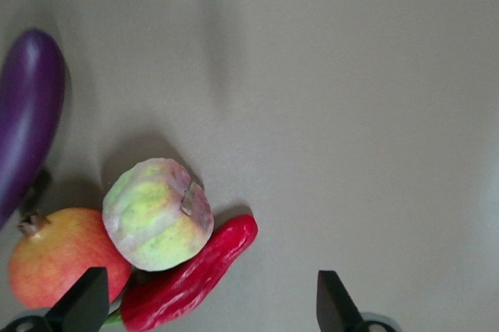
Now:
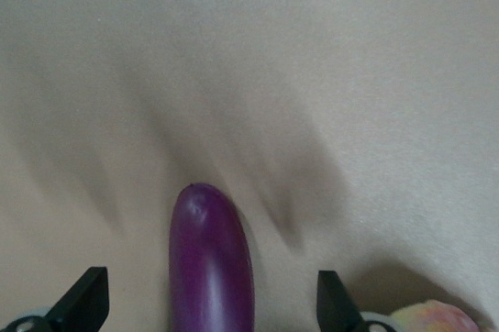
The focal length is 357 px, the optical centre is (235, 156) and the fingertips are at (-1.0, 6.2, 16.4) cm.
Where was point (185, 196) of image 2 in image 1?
[26, 36]
